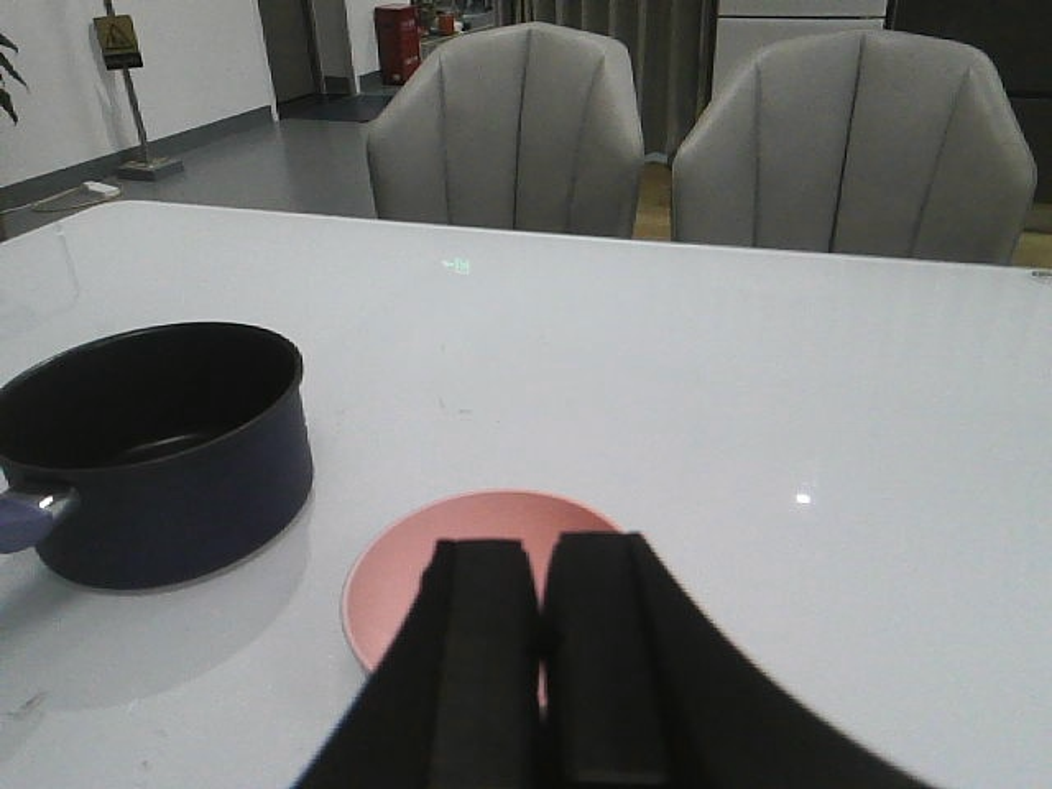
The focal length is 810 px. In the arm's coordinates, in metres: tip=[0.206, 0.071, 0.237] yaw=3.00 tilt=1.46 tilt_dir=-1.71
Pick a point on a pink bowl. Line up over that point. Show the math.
Pink bowl: pixel (382, 587)
Where the gripper would land: (542, 597)
Gap right in the image: about -0.081 m
Gap up in the image: about 0.200 m
Image right, in the arm's axes = (cos(yaw), sin(yaw)) = (cos(3.00), sin(3.00)) = (-0.990, 0.141)
Image up, in the arm's axes = (-sin(yaw), cos(yaw)) = (-0.141, -0.990)
Move = gap right * image right + gap up * image up = -0.081 * (-0.990, 0.141) + 0.200 * (-0.141, -0.990) = (0.052, -0.209) m
Target = tip + move = (0.206, 0.071) + (0.052, -0.209) = (0.258, -0.138) m
Length of the move = sqrt(0.052^2 + (-0.209)^2) = 0.215 m
Lined up to begin with (within 0.02 m)? 0.215 >= 0.02, so no
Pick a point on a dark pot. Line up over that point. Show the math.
Dark pot: pixel (214, 452)
Where the gripper would land: (542, 597)
Gap right in the image: about -0.168 m
Gap up in the image: about 0.260 m
Image right, in the arm's axes = (cos(yaw), sin(yaw)) = (cos(3.00), sin(3.00)) = (-0.990, 0.141)
Image up, in the arm's axes = (-sin(yaw), cos(yaw)) = (-0.141, -0.990)
Move = gap right * image right + gap up * image up = -0.168 * (-0.990, 0.141) + 0.260 * (-0.141, -0.990) = (0.130, -0.281) m
Target = tip + move = (0.206, 0.071) + (0.130, -0.281) = (0.336, -0.210) m
Length of the move = sqrt(0.130^2 + (-0.281)^2) = 0.310 m
Lined up to begin with (within 0.02 m)? 0.310 >= 0.02, so no
